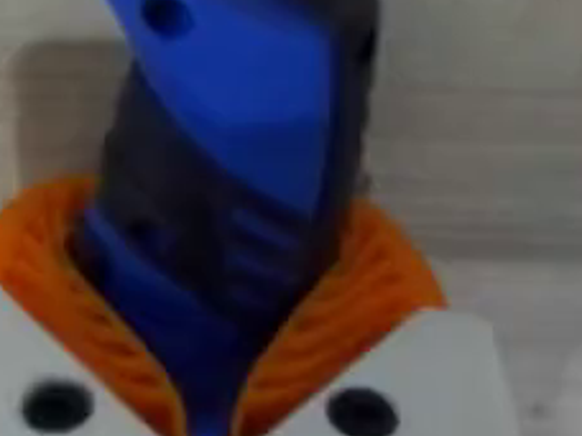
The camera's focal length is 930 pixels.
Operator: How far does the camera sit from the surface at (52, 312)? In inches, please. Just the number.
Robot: 6.3
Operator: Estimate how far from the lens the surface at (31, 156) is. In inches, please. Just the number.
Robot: 7.2
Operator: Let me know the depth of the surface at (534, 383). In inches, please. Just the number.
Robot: 9.6
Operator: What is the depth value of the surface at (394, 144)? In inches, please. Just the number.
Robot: 7.5
